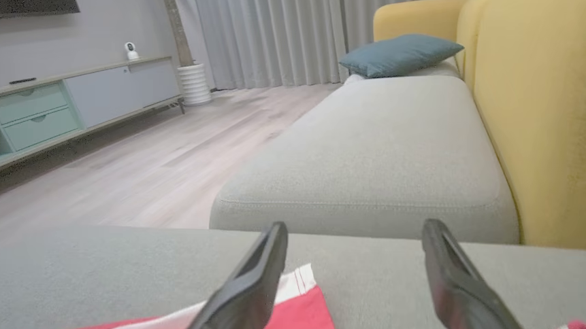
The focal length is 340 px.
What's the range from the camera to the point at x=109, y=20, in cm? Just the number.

303.5

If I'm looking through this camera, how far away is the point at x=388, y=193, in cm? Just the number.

54.5

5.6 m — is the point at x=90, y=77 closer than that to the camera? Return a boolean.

true

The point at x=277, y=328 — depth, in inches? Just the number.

10.1

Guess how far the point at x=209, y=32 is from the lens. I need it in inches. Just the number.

160.8

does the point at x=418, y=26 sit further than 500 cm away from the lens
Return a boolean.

false

